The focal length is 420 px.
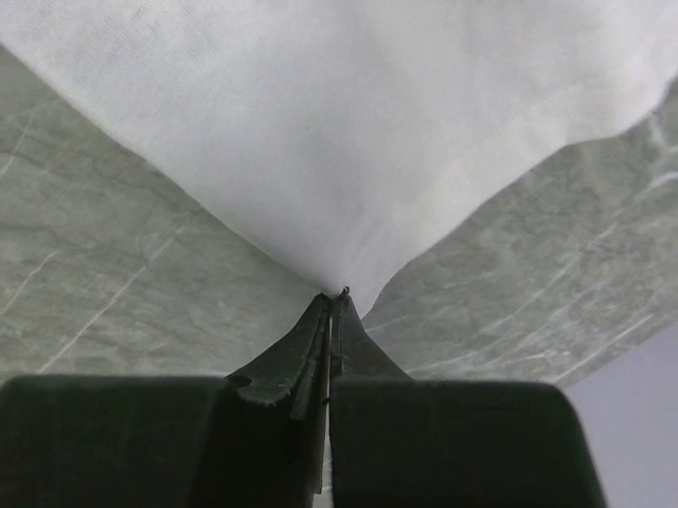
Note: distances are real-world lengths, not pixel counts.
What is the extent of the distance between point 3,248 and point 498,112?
0.498 feet

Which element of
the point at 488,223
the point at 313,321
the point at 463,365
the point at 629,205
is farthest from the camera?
the point at 463,365

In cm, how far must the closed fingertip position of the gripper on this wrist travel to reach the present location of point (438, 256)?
5.1

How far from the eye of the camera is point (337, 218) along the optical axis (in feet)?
0.46

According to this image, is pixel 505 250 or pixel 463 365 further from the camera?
pixel 463 365

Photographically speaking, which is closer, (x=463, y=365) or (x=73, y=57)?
(x=73, y=57)

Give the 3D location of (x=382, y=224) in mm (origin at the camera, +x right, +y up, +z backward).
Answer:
(13, 10, -151)

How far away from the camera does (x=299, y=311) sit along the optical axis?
0.550 feet

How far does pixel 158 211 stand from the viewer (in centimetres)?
12.0

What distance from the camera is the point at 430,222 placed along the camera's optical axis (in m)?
0.16

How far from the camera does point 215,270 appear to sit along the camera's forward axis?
14.0 cm

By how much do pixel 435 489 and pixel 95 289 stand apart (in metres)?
0.13

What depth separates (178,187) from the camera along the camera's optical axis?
0.385 ft

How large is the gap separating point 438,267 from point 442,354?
0.231 feet

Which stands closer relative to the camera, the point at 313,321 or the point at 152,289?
the point at 313,321

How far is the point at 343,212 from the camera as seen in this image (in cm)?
14.0

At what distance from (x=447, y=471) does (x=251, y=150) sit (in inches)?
4.05

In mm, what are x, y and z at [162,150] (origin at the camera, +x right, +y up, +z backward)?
(-48, 27, -109)

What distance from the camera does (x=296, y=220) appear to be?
0.14 meters

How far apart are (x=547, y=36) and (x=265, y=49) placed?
0.273 feet

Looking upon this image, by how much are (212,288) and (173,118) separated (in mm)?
62

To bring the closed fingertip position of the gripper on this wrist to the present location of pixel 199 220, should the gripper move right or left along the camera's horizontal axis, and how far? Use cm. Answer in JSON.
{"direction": "left", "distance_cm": 4.0}

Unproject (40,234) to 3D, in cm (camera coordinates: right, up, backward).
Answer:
(-8.4, 0.5, -11.3)

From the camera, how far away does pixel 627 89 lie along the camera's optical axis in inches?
5.55

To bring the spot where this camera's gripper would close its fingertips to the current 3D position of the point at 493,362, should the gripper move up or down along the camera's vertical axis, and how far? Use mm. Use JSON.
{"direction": "down", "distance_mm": 49}

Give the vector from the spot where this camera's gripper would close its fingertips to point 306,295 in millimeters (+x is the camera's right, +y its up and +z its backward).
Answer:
(-11, 1, -13)

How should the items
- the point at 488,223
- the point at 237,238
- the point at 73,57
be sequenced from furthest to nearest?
the point at 488,223, the point at 237,238, the point at 73,57
